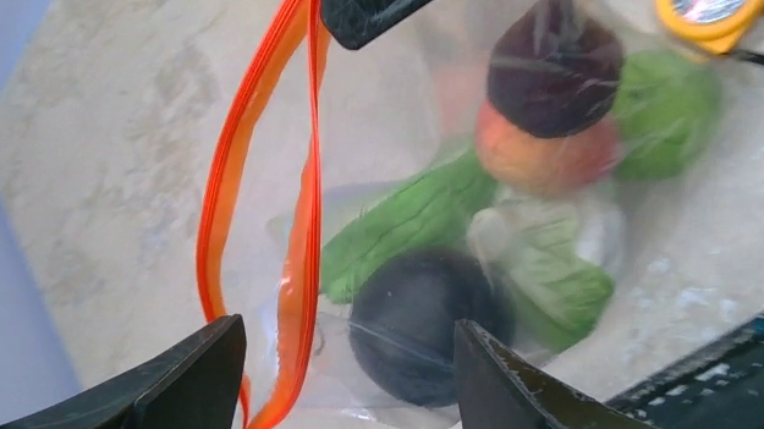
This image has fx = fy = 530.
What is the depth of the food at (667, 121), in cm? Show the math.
Actual size ≈ 7.6 cm
Endpoints: (667, 50), (667, 177)
Size in pixels = 177 - 50 = 127 px
Distance from the camera = focal length * actual size / size in pixels = 530 * 7.6 / 127 = 31.7 cm
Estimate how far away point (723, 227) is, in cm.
31.3
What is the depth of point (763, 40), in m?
0.29
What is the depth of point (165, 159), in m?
0.55
